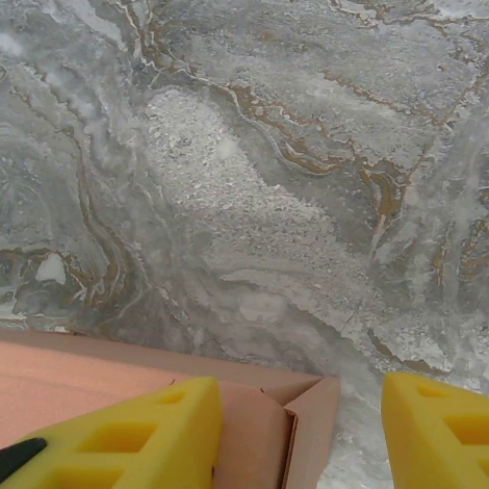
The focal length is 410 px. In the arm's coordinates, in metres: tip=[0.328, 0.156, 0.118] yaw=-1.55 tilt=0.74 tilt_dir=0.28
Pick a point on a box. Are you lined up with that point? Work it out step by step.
Box: at (27, 380)
Spot straight below the gripper: (323, 383)
Gap right in the image ≈ -0.075 m
Gap up in the image ≈ 0.003 m
Image right, in the arm's axes = (cos(yaw), sin(yaw)) = (cos(-1.55), sin(-1.55)) = (0.021, -1.000)
Image up, in the arm's axes = (-sin(yaw), cos(yaw)) = (1.000, 0.021)
Move = gap right × image right + gap up × image up = -0.075 × (0.021, -1.000) + 0.003 × (1.000, 0.021) = (0.001, 0.075) m
New position = tip + move = (0.328, 0.156) + (0.001, 0.075) = (0.329, 0.231) m
Length of the move = √(0.001² + 0.075²) = 0.075 m
Lined up (within 0.02 m)? 0.075 ≥ 0.02, so no
